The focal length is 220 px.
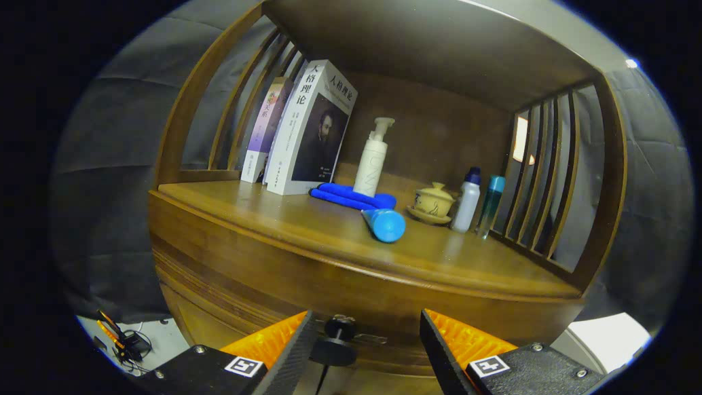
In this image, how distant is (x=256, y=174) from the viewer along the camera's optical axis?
0.371 m

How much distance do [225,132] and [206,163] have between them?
63mm

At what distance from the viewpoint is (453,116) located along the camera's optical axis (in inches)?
18.06

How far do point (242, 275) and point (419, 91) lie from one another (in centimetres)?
54.1

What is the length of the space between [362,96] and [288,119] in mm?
255

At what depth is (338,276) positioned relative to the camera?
0.502 feet

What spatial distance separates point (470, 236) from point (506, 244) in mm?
83

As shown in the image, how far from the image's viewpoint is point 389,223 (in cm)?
20.6

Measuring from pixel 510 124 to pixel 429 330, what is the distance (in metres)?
0.573

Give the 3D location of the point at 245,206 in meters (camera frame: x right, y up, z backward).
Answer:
(-0.112, -0.008, -0.218)

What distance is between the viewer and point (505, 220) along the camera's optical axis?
15.47 inches

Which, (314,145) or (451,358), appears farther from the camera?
(314,145)

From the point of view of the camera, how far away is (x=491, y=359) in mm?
51

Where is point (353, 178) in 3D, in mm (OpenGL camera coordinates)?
(5, 49, -503)

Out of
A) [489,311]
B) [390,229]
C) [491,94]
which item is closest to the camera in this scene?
[489,311]

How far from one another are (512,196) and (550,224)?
0.172m

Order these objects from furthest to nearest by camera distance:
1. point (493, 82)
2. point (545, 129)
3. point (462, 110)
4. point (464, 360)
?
point (462, 110) → point (493, 82) → point (545, 129) → point (464, 360)

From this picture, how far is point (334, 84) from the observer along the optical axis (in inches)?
13.17

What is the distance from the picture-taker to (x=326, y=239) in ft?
0.596

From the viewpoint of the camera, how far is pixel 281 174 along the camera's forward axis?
31.9 cm

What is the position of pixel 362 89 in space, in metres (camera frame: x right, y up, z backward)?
(0.023, 0.303, -0.484)

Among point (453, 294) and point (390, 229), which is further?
point (390, 229)

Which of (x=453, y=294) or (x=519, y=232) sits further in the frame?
(x=519, y=232)
